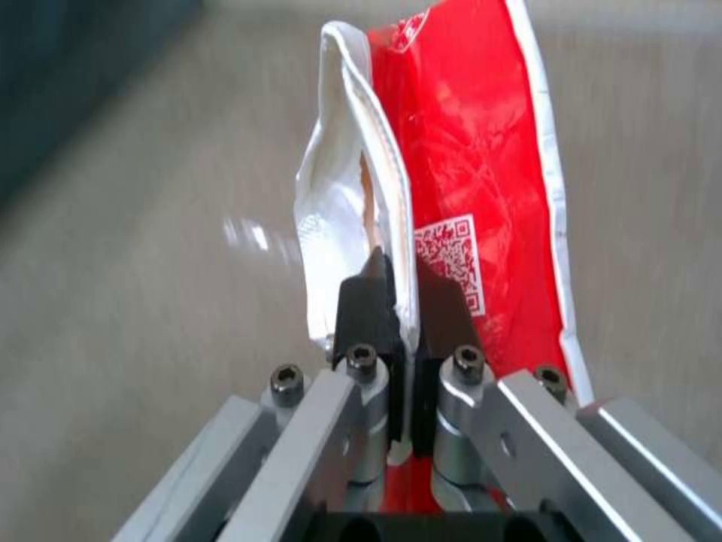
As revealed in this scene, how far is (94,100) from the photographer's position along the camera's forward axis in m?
0.623

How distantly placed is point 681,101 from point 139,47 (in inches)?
32.67

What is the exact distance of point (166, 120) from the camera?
0.567 meters

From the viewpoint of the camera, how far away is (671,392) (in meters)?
0.251

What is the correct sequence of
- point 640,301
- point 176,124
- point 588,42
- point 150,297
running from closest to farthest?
point 640,301, point 150,297, point 588,42, point 176,124

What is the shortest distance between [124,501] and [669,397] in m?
0.412

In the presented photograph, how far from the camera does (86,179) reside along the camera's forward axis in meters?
0.526

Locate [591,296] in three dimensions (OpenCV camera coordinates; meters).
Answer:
(0.187, 0.017, 0.296)

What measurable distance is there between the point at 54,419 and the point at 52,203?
0.955 feet

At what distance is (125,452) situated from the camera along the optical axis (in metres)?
0.310

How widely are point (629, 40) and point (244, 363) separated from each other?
531 mm

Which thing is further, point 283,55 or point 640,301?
point 283,55

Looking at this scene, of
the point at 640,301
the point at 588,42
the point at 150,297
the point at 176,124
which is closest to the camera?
the point at 640,301

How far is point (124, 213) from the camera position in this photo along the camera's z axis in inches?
18.46

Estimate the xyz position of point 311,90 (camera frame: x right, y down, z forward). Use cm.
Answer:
(-7.2, -19.5, 53.1)

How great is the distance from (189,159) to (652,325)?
1.747ft

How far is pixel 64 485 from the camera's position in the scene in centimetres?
30.6

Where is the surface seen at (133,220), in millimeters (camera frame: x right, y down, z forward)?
(-287, -46, 458)

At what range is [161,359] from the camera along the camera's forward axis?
0.348m

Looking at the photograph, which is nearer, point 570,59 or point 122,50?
point 570,59

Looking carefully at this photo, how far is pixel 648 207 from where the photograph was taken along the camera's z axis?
32.7cm

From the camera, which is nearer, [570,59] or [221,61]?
[570,59]

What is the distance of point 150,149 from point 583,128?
1.857 feet
